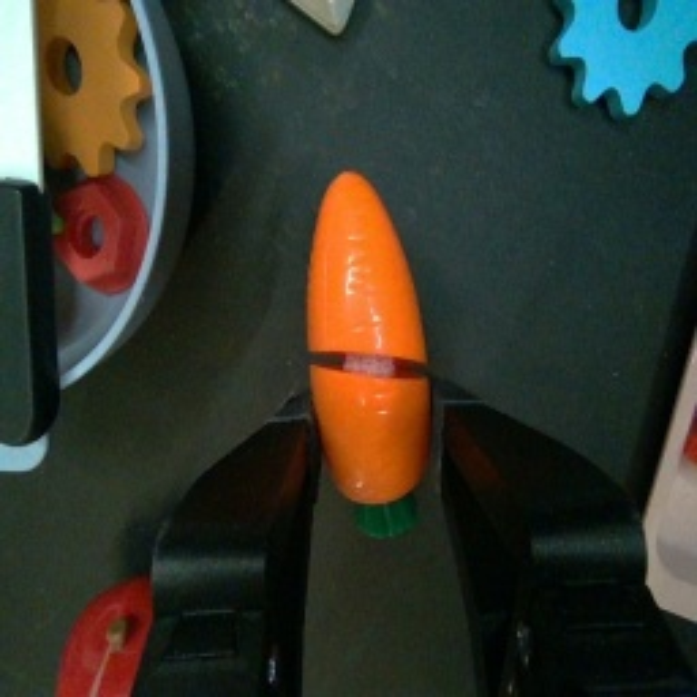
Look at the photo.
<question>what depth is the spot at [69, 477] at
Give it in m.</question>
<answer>About 0.175 meters.</answer>
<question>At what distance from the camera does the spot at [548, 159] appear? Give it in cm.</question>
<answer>About 15.8 centimeters.</answer>
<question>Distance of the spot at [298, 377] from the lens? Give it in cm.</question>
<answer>About 16.7 centimeters.</answer>
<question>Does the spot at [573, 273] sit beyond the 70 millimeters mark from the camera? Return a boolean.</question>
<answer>True</answer>
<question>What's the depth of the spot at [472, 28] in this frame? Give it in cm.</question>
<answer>About 15.1 centimeters.</answer>
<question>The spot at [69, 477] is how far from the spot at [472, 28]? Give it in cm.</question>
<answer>About 20.5 centimeters.</answer>
